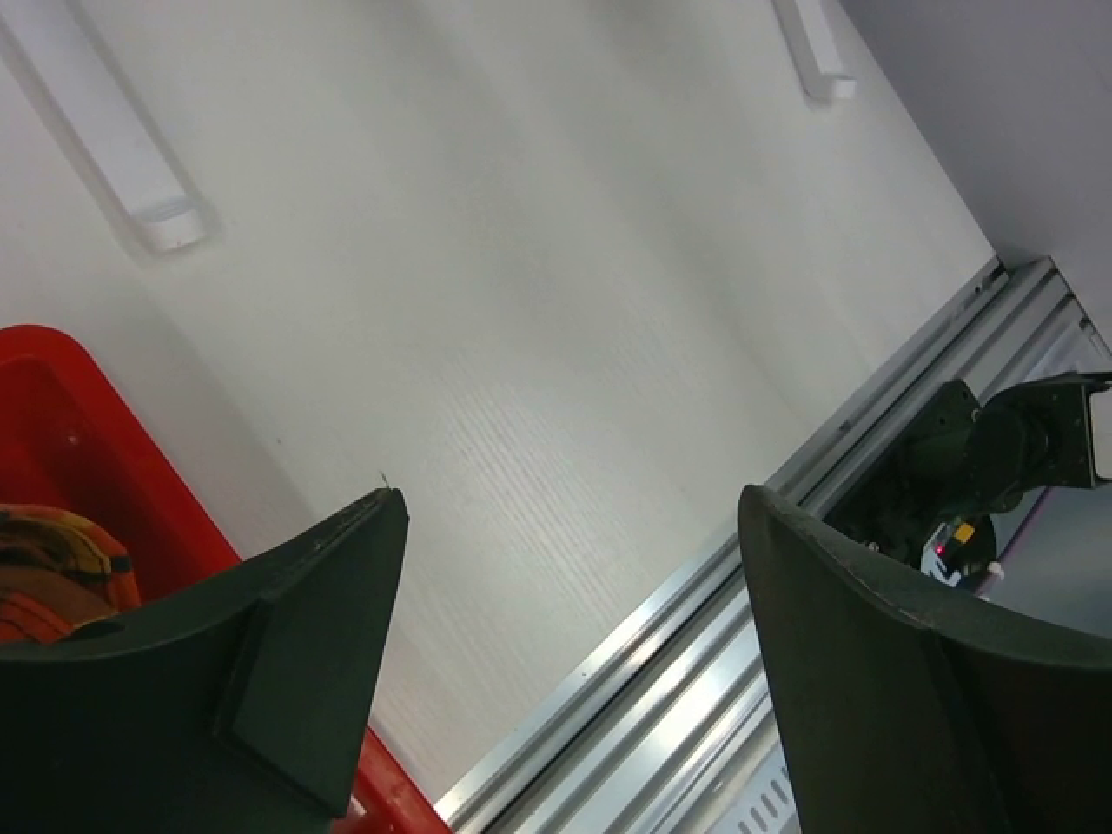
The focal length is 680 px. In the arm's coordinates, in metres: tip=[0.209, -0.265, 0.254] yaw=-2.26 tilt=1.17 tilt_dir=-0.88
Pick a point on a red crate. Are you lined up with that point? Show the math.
Red crate: pixel (79, 452)
Where the gripper would land if it went straight down: (394, 561)
Gap right in the image ≈ -0.136 m
Gap up in the image ≈ 0.037 m
Image right, in the arm's axes = (cos(yaw), sin(yaw)) = (cos(-2.26), sin(-2.26)) = (-0.636, -0.772)
Image up, in the arm's axes = (-sin(yaw), cos(yaw)) = (0.772, -0.636)
Move = gap right × image right + gap up × image up = -0.136 × (-0.636, -0.772) + 0.037 × (0.772, -0.636) = (0.115, 0.081) m
Goal = tip + move = (0.209, -0.265) + (0.115, 0.081) = (0.324, -0.184) m
Distance to move = √(0.115² + 0.081²) = 0.141 m
Lined up (within 0.02 m)? 0.141 ≥ 0.02, so no
